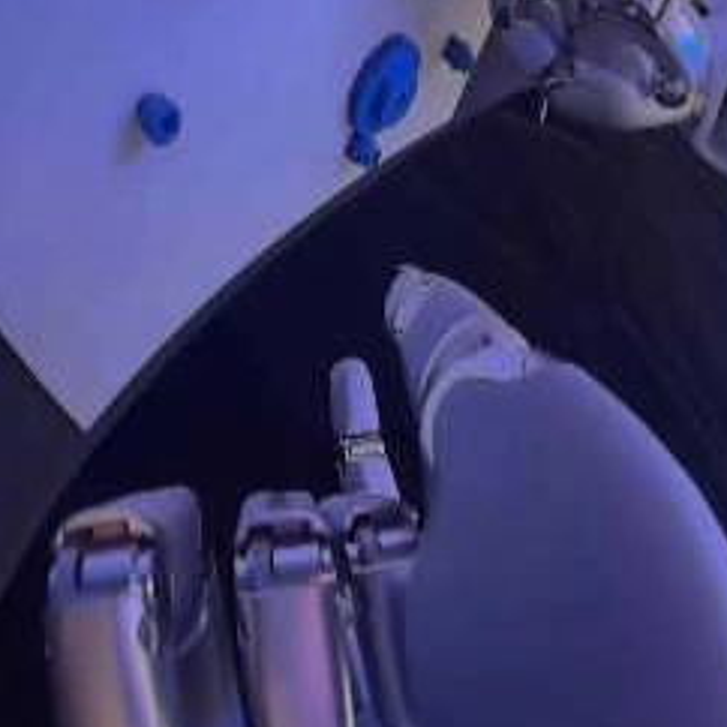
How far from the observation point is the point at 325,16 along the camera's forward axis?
183mm

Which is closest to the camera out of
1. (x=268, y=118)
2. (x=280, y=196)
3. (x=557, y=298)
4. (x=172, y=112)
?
(x=172, y=112)

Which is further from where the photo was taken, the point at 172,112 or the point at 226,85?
the point at 226,85

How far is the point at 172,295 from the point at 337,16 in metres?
0.149

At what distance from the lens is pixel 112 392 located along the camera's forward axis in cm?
22.8

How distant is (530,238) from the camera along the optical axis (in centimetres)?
91.6

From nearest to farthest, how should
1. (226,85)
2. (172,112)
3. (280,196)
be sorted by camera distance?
(172,112), (226,85), (280,196)

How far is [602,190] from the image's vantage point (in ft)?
3.595

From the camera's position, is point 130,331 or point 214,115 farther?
point 130,331

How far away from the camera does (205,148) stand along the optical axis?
0.180 metres

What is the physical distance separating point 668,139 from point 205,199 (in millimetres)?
2071

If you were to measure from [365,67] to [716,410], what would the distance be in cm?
124.9

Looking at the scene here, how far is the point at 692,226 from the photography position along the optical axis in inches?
47.96

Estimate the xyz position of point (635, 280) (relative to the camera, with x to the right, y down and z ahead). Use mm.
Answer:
(756, -220, 977)

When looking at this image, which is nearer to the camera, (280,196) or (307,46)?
(307,46)

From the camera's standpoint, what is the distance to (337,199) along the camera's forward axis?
1.105 ft

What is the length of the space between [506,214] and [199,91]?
892 millimetres

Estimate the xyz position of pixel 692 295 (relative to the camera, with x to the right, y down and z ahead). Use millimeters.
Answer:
(1067, -231, 1048)

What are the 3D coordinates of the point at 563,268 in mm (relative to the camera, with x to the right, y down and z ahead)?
(477, -202, 908)

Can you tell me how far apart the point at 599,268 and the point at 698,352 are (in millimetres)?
425

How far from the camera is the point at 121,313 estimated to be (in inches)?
7.78

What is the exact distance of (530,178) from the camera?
1.007 meters

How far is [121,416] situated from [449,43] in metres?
0.318
